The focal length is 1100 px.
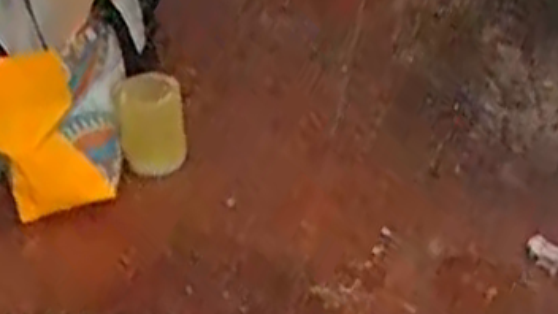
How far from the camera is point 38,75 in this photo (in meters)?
1.037

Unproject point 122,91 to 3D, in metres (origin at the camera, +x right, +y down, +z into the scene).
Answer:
(-0.158, -0.067, 1.131)

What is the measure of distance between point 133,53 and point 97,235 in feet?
0.619

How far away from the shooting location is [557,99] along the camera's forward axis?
3.935 feet

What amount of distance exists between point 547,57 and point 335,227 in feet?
1.002

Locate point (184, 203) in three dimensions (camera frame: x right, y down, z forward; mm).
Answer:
(-100, 49, 1190)

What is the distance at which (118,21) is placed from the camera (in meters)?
1.097

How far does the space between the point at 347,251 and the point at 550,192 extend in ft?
0.701

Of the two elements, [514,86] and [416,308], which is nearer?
[416,308]

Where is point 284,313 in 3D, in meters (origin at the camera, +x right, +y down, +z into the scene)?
(0.006, 0.144, 1.033)

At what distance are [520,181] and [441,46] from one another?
1.210ft

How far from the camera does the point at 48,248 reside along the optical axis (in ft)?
3.683

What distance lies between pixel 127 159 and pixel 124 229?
0.239 ft

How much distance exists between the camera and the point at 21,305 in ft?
3.655

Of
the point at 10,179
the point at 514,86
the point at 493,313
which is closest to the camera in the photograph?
the point at 493,313

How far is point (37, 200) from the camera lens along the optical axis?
106.9 cm

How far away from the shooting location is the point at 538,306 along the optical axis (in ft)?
3.192

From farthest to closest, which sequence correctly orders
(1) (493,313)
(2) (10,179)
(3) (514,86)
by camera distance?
(3) (514,86) > (2) (10,179) > (1) (493,313)

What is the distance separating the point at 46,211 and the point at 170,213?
0.507 ft

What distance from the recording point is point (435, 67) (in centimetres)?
138.6

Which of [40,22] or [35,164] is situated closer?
[35,164]

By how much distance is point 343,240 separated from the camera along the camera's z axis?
112.3 cm

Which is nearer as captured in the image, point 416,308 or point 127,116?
point 416,308
